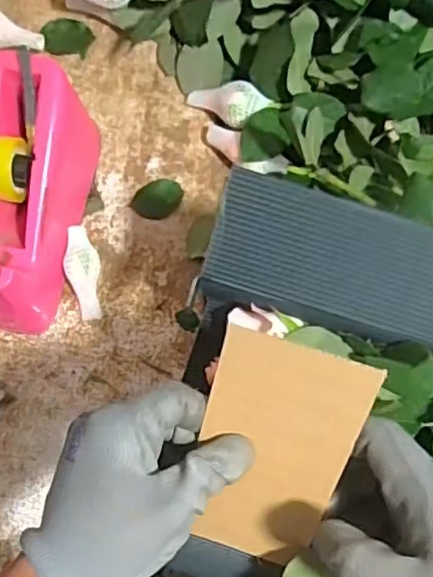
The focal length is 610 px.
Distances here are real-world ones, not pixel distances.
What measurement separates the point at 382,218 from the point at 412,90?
17.4cm

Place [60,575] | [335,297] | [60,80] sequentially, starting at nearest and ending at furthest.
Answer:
[60,575], [335,297], [60,80]

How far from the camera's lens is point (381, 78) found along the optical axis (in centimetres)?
51.8

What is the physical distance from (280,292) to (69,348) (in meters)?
0.244

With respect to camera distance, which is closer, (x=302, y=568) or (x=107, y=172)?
(x=302, y=568)

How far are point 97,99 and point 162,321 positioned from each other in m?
0.220

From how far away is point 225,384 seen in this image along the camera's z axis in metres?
0.312

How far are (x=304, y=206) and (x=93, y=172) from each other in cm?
26.4

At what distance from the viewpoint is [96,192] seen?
1.946ft

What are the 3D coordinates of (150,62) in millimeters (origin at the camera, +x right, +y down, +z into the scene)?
(-64, -204, 626)

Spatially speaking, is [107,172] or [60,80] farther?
[107,172]

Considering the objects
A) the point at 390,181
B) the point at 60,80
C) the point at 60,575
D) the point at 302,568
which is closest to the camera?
the point at 60,575

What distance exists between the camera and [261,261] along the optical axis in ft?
1.278

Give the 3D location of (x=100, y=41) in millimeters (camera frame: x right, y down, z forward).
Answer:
(-111, -226, 633)

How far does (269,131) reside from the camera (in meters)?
0.556

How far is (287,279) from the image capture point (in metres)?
0.391

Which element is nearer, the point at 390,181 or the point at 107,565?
the point at 107,565

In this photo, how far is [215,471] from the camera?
0.308 m

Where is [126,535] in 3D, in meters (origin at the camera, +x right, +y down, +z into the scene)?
(-0.043, 0.118, 0.275)

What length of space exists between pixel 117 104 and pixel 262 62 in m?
0.138

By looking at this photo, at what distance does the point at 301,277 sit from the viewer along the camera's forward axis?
389 mm

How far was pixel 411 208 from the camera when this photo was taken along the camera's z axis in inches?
19.82

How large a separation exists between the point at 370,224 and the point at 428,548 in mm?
195
